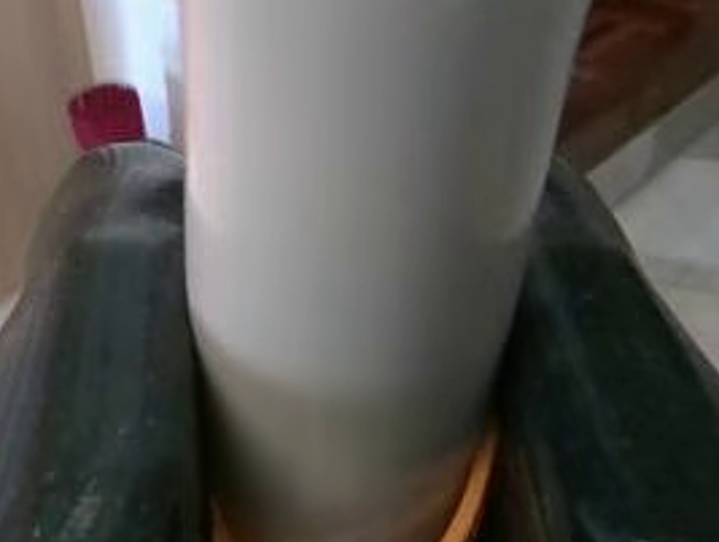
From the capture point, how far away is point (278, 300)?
0.062 m

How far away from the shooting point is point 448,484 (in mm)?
71

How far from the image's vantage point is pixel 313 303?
6.1cm

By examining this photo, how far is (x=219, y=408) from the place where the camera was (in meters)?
0.068

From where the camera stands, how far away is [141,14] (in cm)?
115.6

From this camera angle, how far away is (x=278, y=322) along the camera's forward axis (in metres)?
0.062

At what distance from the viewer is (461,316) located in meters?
0.062

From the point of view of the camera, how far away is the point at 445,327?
0.062m

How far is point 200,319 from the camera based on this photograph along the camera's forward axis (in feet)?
0.221

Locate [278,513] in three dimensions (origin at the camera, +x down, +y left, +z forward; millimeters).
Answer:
(15, 5, 70)
